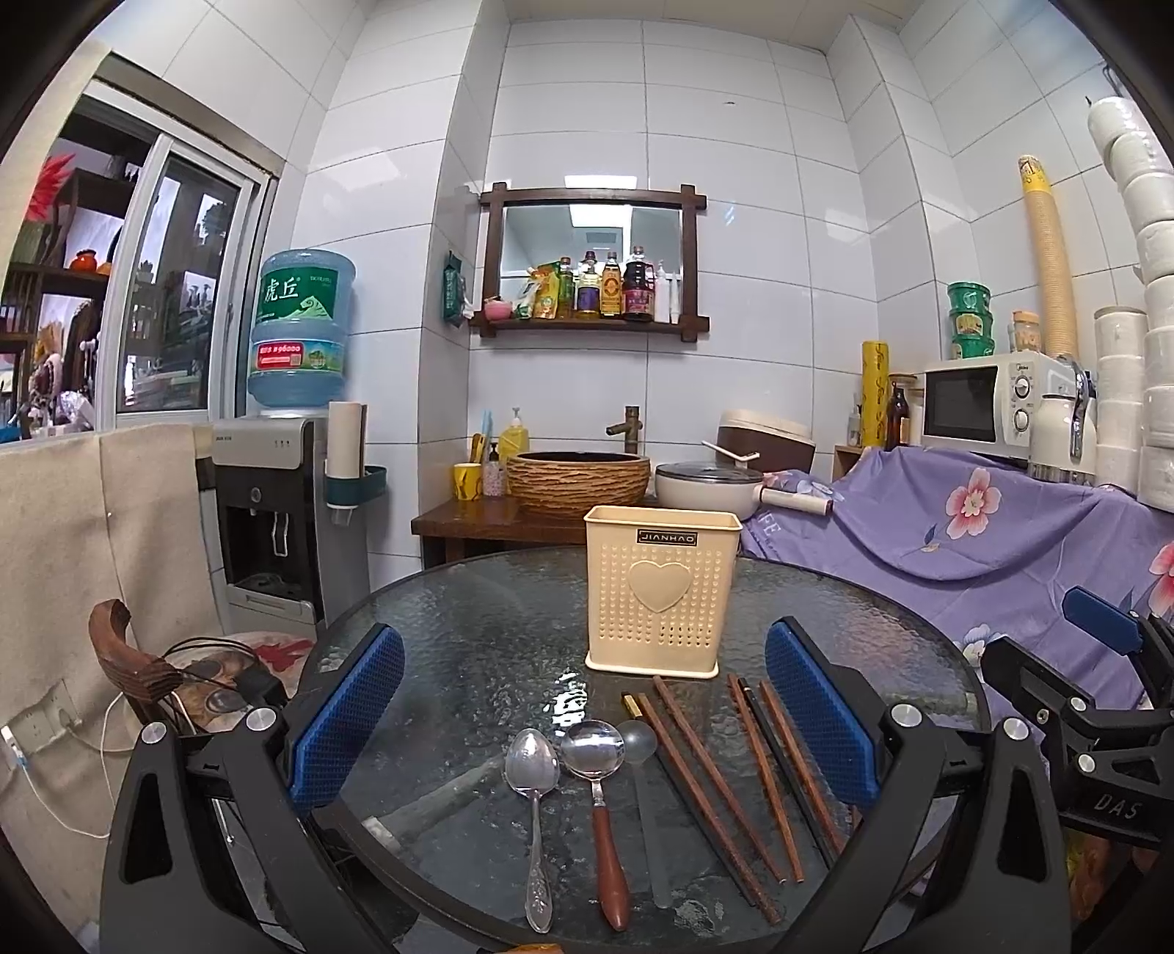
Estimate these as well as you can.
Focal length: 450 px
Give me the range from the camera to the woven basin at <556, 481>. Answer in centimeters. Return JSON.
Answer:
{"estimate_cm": 105.2}
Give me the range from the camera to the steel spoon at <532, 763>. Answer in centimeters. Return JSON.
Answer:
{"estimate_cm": 26.3}
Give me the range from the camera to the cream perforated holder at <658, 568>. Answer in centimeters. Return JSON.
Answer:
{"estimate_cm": 39.5}
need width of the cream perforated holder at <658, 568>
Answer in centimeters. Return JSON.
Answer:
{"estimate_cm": 12.9}
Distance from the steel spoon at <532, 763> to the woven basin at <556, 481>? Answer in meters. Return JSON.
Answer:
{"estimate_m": 0.817}
